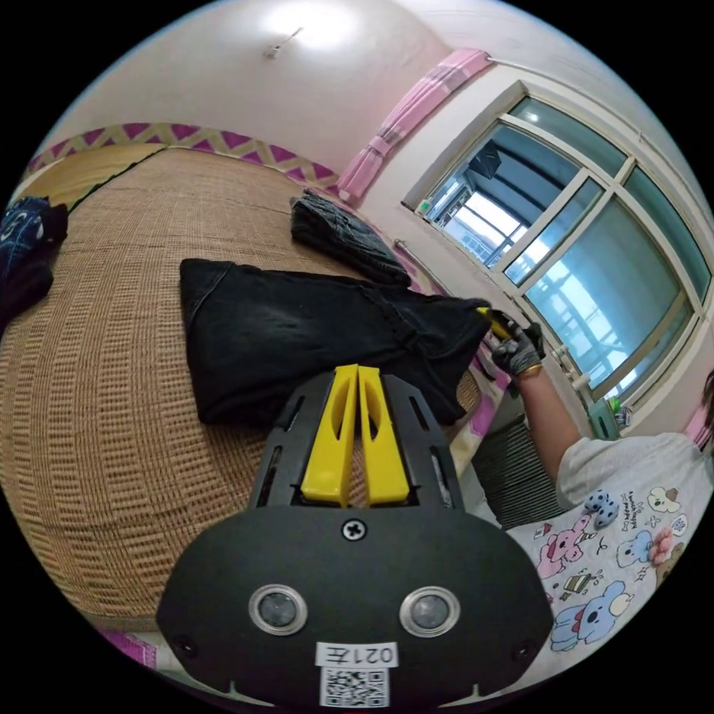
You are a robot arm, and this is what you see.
For point (213, 426) versus point (284, 292), the deeper object is point (284, 292).
The depth at point (287, 226) is 52.5cm.
Between point (358, 188) and point (281, 448), the lens is nearest to point (281, 448).
The estimated depth of point (328, 436) from the camera is 7.9cm.
As the crow flies, point (213, 426) to point (281, 448) is 12.7cm.
The depth at point (357, 254) is 52.3cm.
